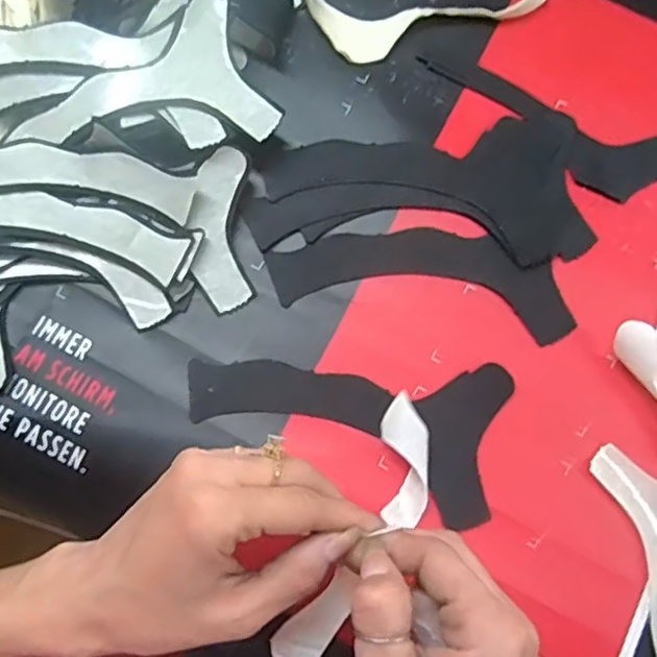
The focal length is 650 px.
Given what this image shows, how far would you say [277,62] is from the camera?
424 millimetres

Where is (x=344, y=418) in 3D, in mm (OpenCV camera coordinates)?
(10, 54, 389)

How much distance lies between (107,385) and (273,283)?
0.378 ft

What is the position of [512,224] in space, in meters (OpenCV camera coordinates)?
(0.114, -0.064, 0.403)

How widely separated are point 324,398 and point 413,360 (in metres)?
0.058

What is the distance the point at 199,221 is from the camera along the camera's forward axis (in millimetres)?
388

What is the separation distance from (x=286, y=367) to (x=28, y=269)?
0.166 meters

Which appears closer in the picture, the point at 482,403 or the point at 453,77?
the point at 482,403

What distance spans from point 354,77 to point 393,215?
98mm

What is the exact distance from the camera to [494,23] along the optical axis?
436 mm

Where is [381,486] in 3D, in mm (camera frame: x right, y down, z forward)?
(30, 91, 375)

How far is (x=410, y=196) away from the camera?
0.411m

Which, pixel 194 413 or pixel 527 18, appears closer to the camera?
pixel 194 413

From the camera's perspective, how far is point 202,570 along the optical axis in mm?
245

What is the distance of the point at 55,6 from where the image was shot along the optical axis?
1.259 ft

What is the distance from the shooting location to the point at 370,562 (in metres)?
0.264

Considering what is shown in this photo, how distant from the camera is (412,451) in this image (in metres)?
0.370

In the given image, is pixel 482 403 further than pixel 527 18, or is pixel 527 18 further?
pixel 527 18

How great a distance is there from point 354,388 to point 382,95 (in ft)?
0.629

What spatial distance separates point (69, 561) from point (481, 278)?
273 mm

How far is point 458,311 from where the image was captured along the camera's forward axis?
398 millimetres
